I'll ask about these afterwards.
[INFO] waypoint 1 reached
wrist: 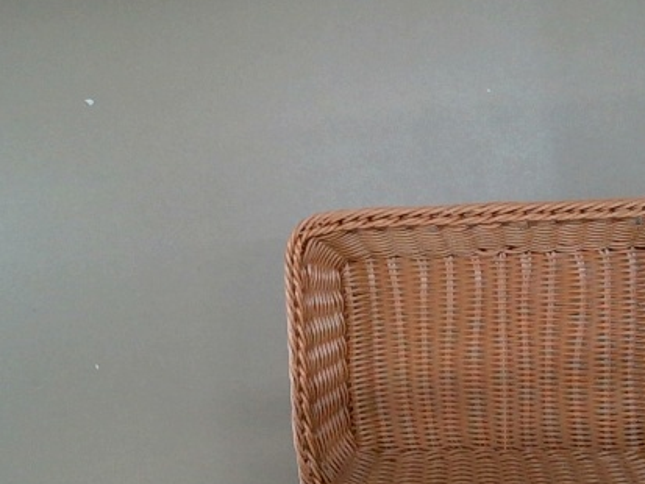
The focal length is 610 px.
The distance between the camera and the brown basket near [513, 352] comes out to 49 centimetres.
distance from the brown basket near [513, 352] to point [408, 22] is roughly 29 centimetres
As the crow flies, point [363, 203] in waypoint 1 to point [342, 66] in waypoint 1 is 12 centimetres.
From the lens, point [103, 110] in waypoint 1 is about 58 centimetres away.
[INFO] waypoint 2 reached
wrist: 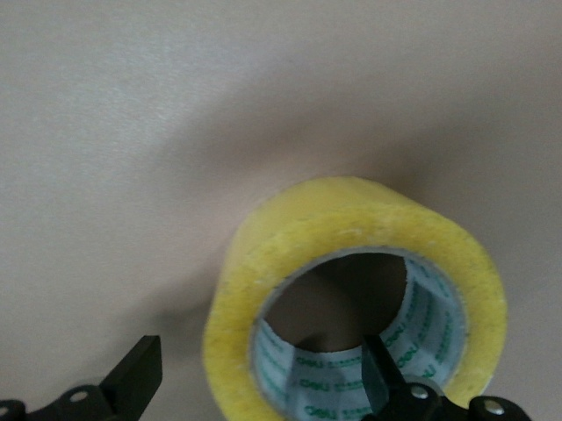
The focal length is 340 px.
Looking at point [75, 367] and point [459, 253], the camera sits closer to point [459, 253].
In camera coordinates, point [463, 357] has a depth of 12 centimetres.
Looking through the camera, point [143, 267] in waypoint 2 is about 15 centimetres away.
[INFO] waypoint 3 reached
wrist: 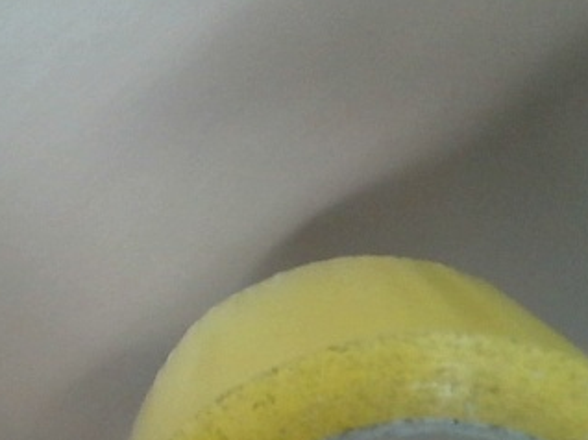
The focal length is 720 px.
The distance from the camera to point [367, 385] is 11 centimetres.
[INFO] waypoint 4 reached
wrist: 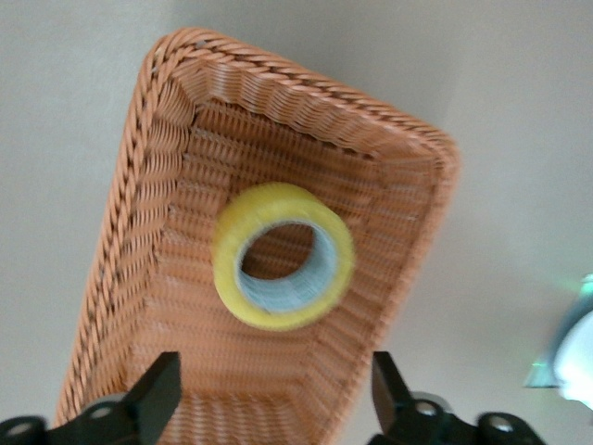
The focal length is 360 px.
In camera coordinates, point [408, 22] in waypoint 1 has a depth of 52 centimetres.
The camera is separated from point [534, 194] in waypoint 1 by 50 centimetres.
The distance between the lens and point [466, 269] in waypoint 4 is 40 centimetres.
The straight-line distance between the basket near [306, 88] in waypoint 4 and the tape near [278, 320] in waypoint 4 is 18 centimetres.
